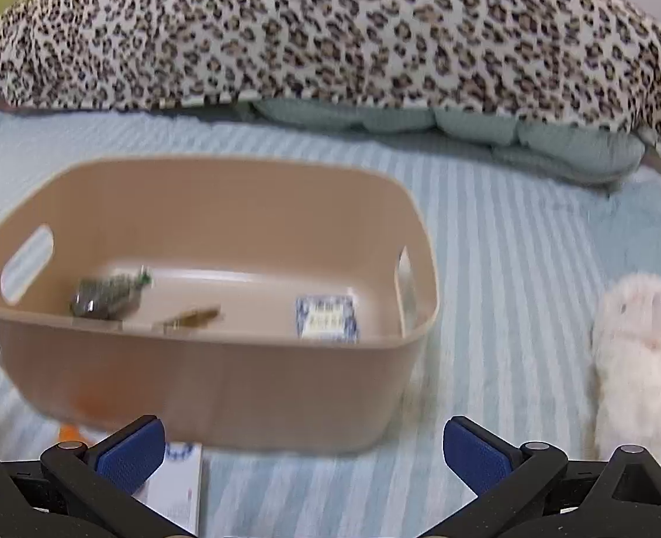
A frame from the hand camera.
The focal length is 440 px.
[request] Pixel (142, 150): how much farther than pixel (319, 420)? Report lengths in inches. Just the number.
[reply] 14.6
[request] Now find how far pixel (314, 192) is from pixel (319, 420). Report lengths in inches. Just the number.
[reply] 7.6
[request] Pixel (65, 213) — depth? Report lengths in inches. Just the number.
[reply] 12.9
[request] Estimate the camera's range to pixel (657, 376). Report lengths in inches. Just the number.
[reply] 9.1
[request] Okay, pixel (314, 192) versus pixel (183, 92): which one's closer to the camera?
[reply] pixel (314, 192)
